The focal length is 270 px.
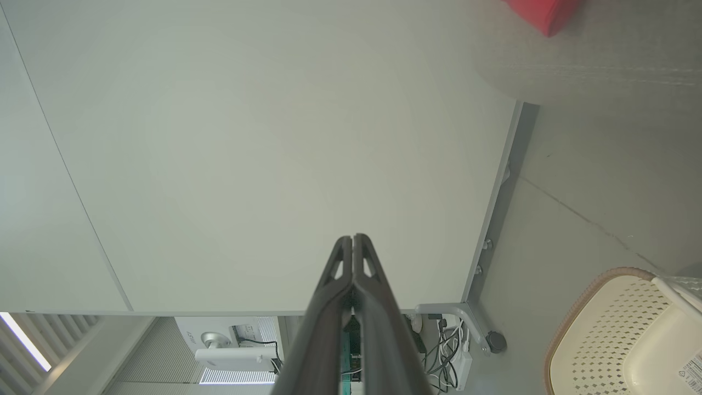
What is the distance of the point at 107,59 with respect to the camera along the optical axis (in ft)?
1.90

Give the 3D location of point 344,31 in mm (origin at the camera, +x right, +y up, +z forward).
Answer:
(-15, 421, 593)

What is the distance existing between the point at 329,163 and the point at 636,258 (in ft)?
2.19

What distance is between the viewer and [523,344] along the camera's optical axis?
75.9 centimetres

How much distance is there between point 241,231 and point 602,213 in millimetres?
884

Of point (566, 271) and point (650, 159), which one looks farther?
point (566, 271)

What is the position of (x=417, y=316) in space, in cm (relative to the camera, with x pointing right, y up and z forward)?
(43.3, -63.3, 175.7)

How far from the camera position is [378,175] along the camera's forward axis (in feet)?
2.46

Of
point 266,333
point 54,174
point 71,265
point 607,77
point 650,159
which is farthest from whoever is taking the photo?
point 266,333

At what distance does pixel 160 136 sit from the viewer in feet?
2.19

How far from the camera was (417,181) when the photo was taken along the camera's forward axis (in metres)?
0.76

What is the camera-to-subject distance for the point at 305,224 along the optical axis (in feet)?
2.65

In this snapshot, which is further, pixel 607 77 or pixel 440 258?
pixel 440 258

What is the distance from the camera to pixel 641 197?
450 mm

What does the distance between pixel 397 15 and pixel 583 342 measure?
2.425 ft

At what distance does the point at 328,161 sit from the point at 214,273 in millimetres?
529

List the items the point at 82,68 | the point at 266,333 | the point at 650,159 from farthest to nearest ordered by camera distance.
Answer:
the point at 266,333 → the point at 82,68 → the point at 650,159

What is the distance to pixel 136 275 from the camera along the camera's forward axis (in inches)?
33.64

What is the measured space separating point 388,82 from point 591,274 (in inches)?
24.31

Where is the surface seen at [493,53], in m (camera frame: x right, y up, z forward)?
(0.164, 0.191, 0.303)

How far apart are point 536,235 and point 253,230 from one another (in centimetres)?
79.9

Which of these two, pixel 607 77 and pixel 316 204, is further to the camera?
pixel 316 204

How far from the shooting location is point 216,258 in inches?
33.33
